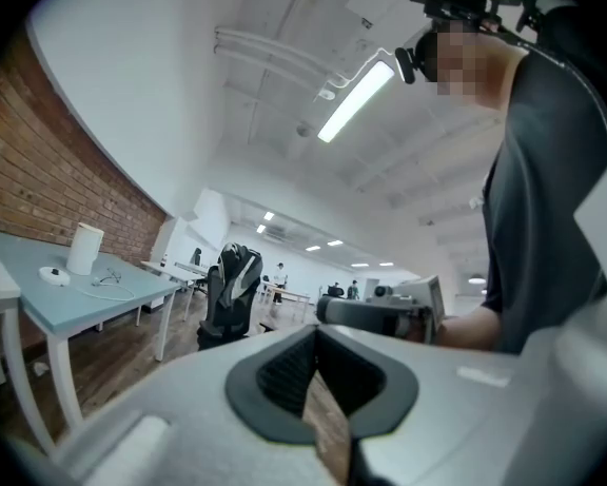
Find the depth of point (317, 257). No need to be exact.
507 centimetres
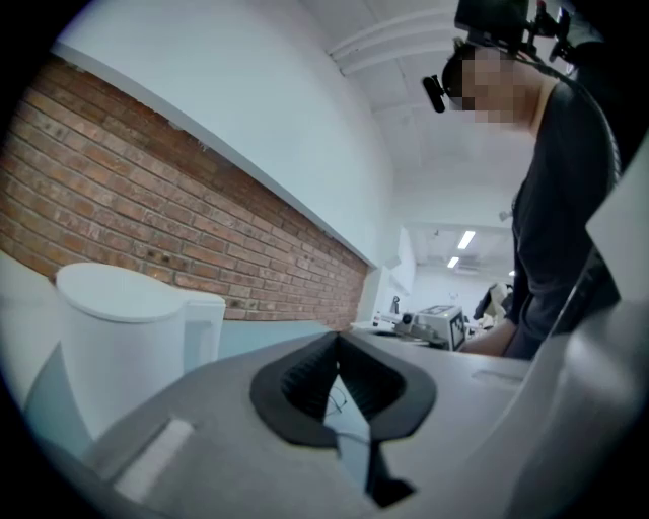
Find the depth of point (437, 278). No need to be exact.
426 centimetres
